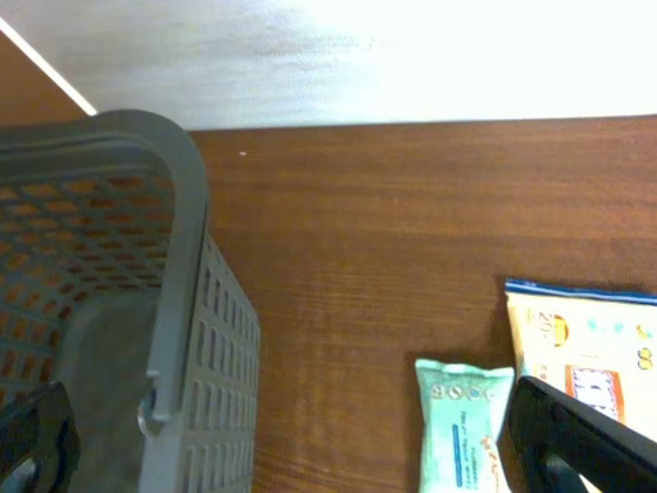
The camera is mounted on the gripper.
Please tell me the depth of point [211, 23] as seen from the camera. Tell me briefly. Point [211, 23] lies at roughly 0.456 metres from the camera.
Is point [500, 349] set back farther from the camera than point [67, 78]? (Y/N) N
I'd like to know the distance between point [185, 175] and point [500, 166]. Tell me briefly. The actual distance between point [185, 175] and point [500, 166] is close to 0.404 metres.
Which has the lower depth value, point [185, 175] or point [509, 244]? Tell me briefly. Between point [185, 175] and point [509, 244], the one more in the foreground is point [185, 175].
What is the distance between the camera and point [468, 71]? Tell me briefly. The camera sees point [468, 71] at a depth of 0.487 metres.
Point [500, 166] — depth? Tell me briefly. In this image, the depth of point [500, 166] is roughly 0.524 metres.
